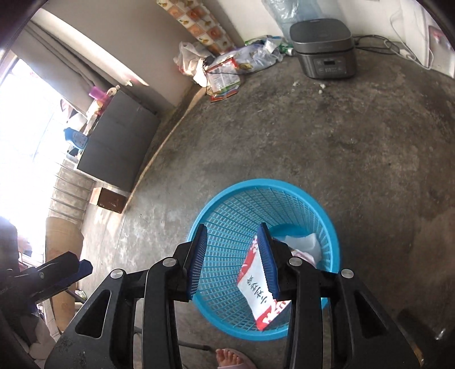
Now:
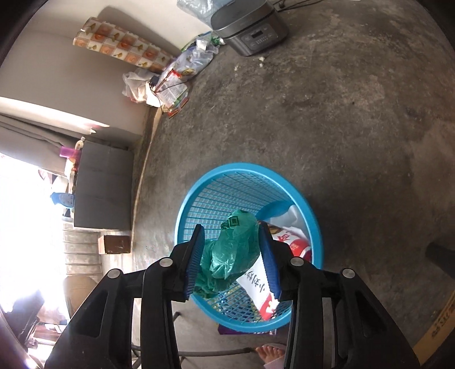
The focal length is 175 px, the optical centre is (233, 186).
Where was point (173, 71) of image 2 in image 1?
[231, 60]
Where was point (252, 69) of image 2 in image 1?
[310, 91]
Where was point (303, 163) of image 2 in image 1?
[328, 199]
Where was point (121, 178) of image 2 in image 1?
[139, 139]
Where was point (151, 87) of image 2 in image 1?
[204, 65]
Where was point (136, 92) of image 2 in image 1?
[186, 64]
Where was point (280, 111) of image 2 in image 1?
[323, 144]
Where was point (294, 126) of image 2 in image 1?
[331, 163]
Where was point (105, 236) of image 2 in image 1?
[103, 189]
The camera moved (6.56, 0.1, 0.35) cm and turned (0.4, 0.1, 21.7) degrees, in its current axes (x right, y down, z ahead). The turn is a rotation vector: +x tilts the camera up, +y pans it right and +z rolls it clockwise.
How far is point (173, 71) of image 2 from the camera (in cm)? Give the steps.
Same point in image 1: (231, 60)
Lens distortion: too large to triangulate
Depth ~ 73.1 cm
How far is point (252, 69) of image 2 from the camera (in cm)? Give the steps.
Same point in image 1: (310, 91)
Lens distortion: too large to triangulate
Depth ~ 53.0 cm
